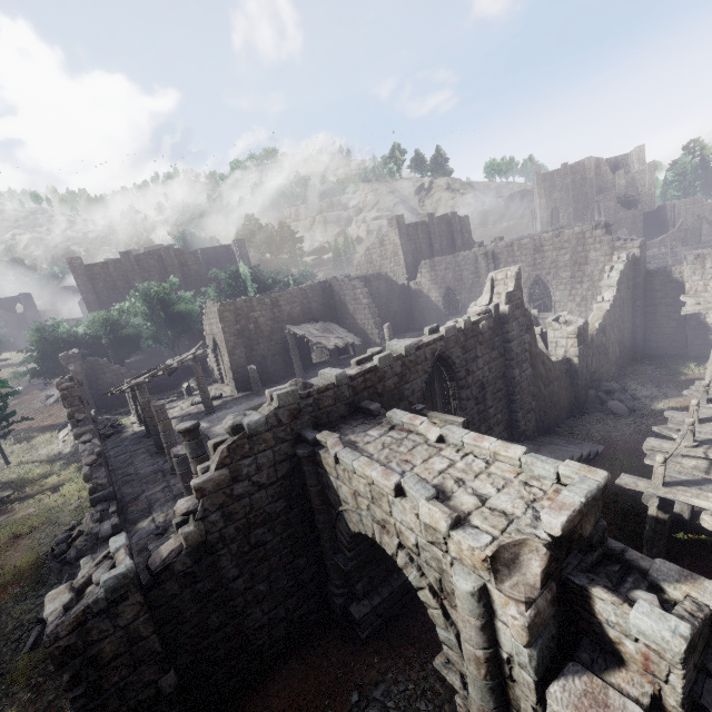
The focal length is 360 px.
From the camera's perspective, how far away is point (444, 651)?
580cm

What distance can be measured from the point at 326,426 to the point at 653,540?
842cm

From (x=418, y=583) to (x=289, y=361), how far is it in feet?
82.9

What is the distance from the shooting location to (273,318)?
2888 centimetres

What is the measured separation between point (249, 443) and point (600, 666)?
651cm

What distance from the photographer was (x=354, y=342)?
2575 cm

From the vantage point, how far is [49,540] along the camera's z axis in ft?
47.0

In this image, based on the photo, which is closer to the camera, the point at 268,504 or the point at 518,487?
the point at 518,487

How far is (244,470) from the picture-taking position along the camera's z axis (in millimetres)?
7637

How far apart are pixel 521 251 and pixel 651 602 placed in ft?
89.9

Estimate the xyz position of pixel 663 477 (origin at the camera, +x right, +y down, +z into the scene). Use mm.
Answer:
(7156, 2834, 8281)

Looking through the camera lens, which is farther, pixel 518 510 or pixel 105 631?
pixel 105 631

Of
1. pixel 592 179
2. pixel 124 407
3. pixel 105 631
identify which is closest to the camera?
pixel 105 631

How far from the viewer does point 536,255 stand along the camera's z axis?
1049 inches

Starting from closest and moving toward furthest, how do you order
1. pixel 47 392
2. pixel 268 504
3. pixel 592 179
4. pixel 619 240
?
pixel 268 504, pixel 619 240, pixel 47 392, pixel 592 179

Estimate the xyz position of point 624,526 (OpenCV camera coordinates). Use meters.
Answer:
(7.69, 4.89, 10.20)

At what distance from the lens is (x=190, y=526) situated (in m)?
7.01

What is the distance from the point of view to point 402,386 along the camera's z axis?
10406mm

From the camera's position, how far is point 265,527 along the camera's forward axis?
8.00 meters

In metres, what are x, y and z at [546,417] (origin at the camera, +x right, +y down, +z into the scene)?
(8.66, 2.80, 16.16)

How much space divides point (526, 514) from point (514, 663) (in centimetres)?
180

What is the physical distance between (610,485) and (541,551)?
33.9ft
